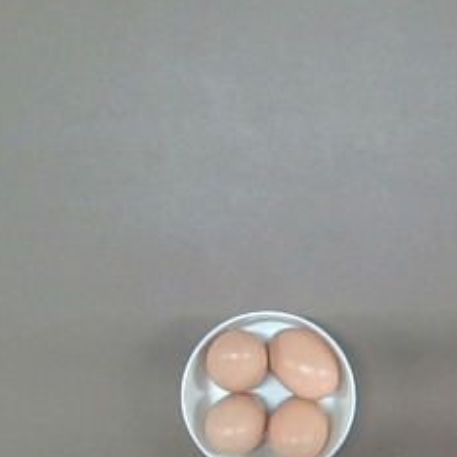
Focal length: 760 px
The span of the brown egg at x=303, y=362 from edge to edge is 56 mm.
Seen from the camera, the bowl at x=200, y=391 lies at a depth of 534 mm.
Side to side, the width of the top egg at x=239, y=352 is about 40 mm.
